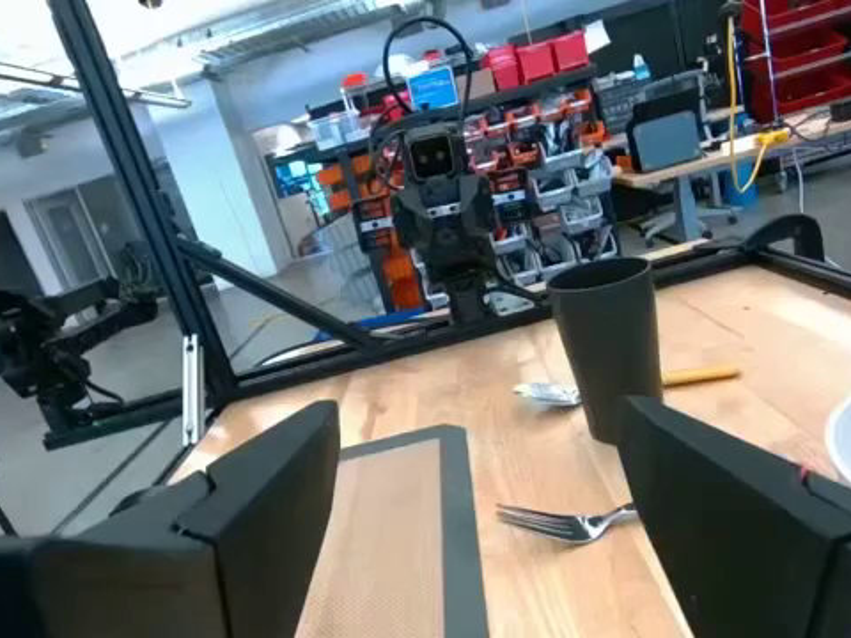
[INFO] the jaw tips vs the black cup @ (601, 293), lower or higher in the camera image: Lower.
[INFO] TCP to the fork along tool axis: 0.195 m.
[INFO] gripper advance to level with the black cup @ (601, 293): 0.280 m.
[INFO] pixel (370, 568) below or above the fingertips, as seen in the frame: Below.
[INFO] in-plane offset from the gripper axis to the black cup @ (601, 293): 0.113 m right, 0.064 m down.
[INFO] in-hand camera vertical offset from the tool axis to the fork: 0.192 m down.
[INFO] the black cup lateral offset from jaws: 0.113 m right.
